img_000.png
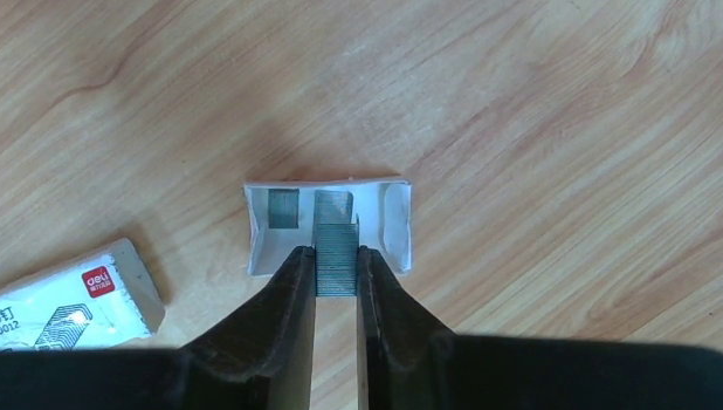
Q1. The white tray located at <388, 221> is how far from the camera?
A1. 16.9 cm

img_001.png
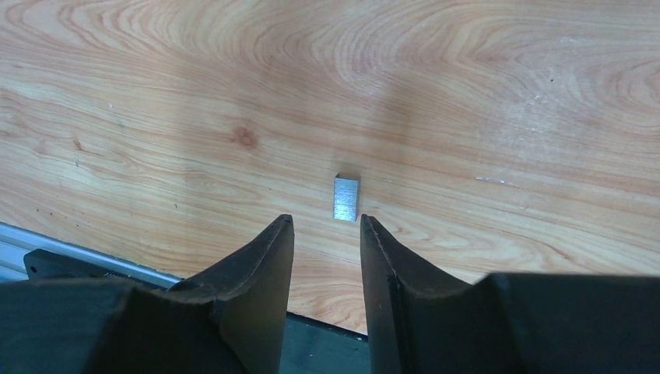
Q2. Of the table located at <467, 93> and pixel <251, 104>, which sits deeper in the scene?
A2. pixel <251, 104>

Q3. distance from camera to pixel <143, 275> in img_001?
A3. 25.4 cm

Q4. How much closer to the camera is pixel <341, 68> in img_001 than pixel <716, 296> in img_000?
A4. 4.2 cm

